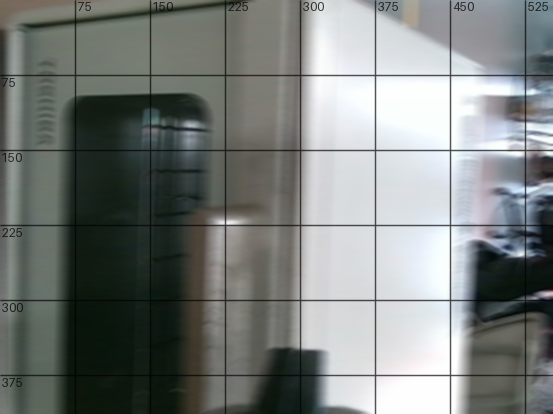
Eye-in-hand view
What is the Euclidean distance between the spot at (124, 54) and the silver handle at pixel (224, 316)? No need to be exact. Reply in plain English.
As the crow flies, the spot at (124, 54) to the silver handle at pixel (224, 316) is 125 millimetres.

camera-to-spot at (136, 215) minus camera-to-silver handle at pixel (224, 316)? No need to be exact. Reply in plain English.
The depth gap between the silver handle at pixel (224, 316) and the farther spot at (136, 215) is 93 millimetres.

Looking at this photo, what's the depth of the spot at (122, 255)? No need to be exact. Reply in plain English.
The estimated depth of the spot at (122, 255) from the camera is 294 millimetres.

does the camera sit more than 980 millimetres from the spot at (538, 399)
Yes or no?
Yes

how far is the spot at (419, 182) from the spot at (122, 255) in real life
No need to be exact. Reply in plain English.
Taking depth into account, the spot at (122, 255) and the spot at (419, 182) are 150 millimetres apart.

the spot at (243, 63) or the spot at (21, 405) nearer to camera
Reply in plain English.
Comparing the spot at (243, 63) with the spot at (21, 405), the nearer to the camera is the spot at (243, 63).

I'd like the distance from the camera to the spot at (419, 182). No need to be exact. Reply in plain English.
The depth of the spot at (419, 182) is 275 millimetres.

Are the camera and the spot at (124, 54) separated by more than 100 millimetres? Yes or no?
Yes

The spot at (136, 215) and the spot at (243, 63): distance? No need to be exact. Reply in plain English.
The straight-line distance between the spot at (136, 215) and the spot at (243, 63) is 110 millimetres.

